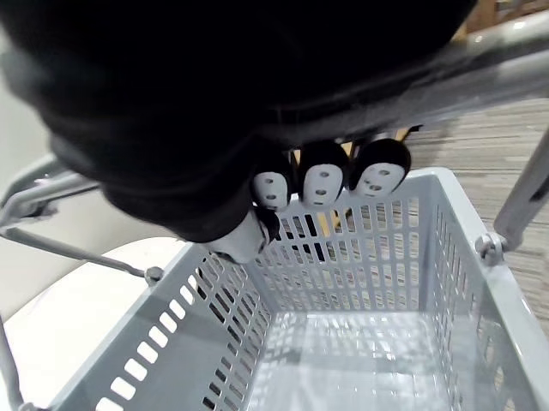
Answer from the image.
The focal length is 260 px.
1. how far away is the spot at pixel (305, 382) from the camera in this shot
~30.7 centimetres
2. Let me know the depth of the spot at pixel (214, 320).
~28.8 centimetres
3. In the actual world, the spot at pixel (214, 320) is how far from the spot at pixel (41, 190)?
~23.4 centimetres
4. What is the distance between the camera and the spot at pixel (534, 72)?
~4.7 centimetres
